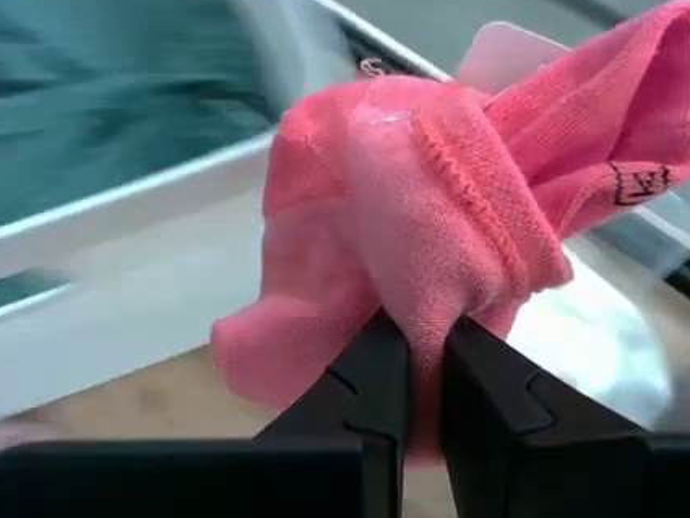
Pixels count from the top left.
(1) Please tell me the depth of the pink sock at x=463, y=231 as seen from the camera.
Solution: about 0.091 metres
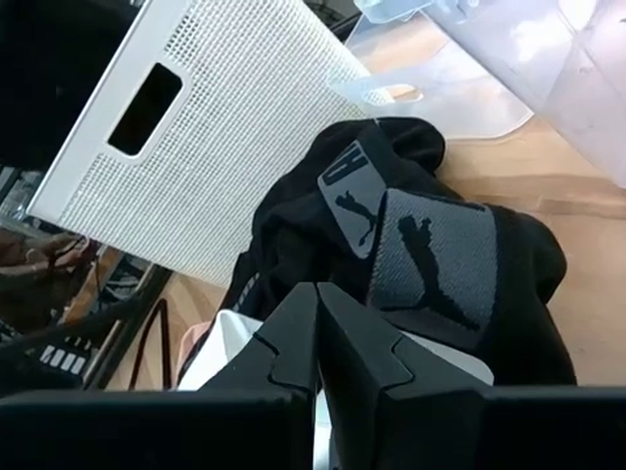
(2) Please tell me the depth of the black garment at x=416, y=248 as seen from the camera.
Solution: about 0.111 metres
